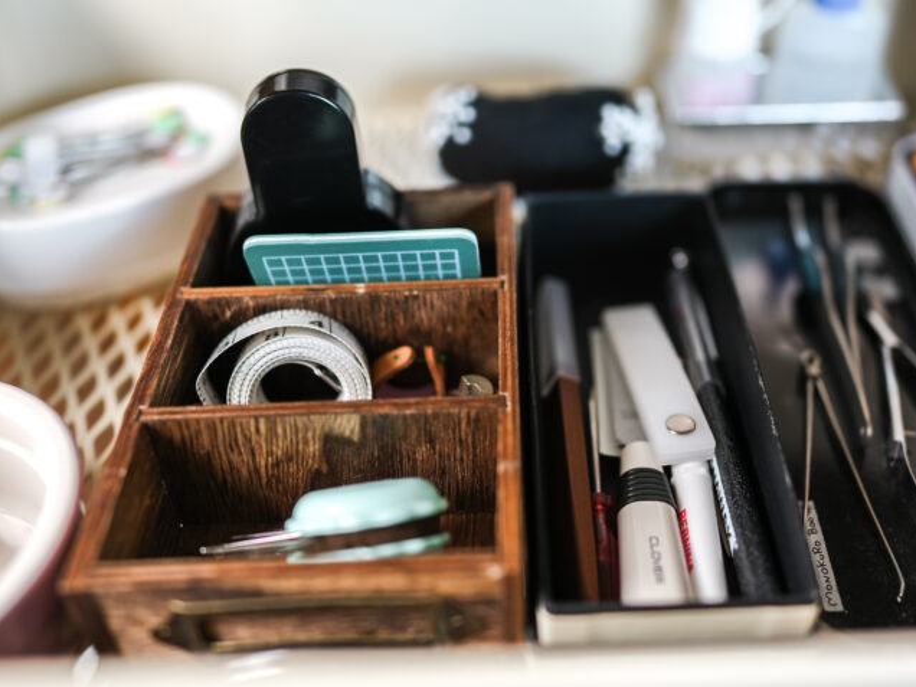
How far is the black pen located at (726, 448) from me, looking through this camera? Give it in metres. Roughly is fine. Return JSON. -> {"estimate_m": 0.35}
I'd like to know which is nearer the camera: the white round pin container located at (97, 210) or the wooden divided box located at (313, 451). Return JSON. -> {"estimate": "wooden divided box"}
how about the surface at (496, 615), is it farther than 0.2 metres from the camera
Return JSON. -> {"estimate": true}
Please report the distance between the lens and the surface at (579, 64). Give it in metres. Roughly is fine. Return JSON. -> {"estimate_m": 0.50}
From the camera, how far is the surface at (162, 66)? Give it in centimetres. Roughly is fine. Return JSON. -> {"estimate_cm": 49}
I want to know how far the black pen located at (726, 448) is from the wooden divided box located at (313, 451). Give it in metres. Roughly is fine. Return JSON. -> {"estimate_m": 0.12}
